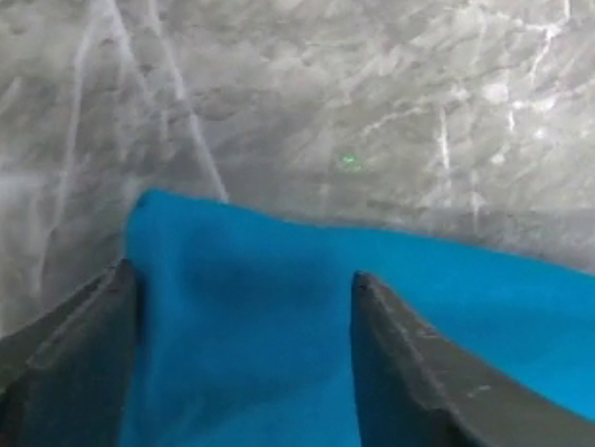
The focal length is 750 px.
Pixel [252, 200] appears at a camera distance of 178mm.
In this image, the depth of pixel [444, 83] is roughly 200mm.
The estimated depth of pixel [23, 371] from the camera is 91mm.
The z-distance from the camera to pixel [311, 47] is 178mm.
